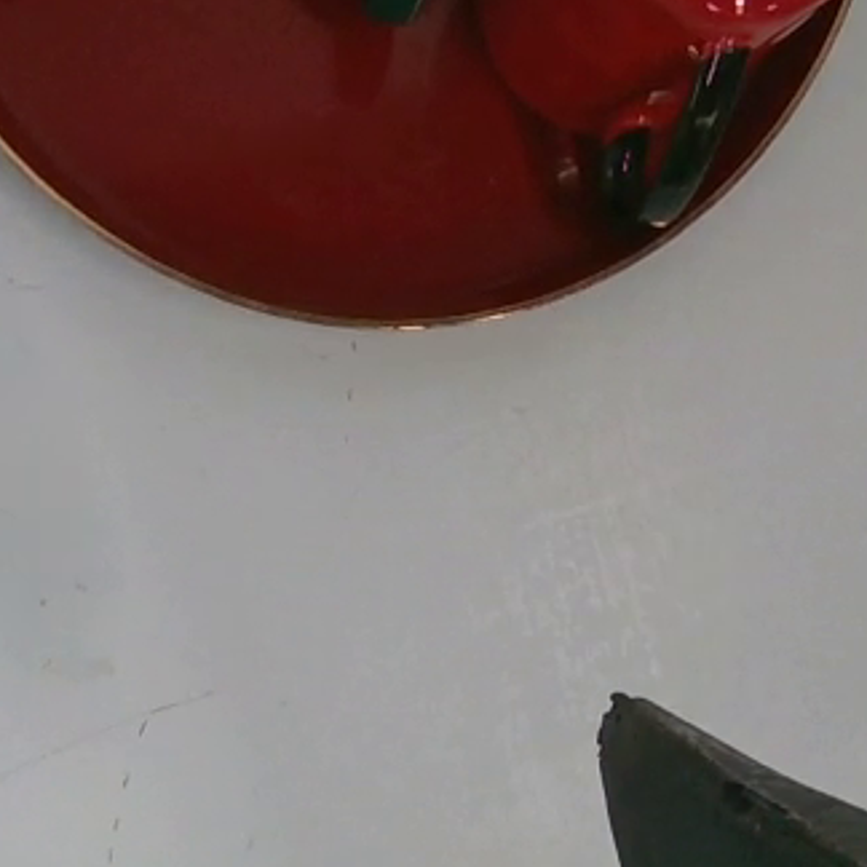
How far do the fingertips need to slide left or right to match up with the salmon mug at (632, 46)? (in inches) 3.5 in to the right.
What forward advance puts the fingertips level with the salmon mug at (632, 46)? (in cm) Approximately 20.1 cm.
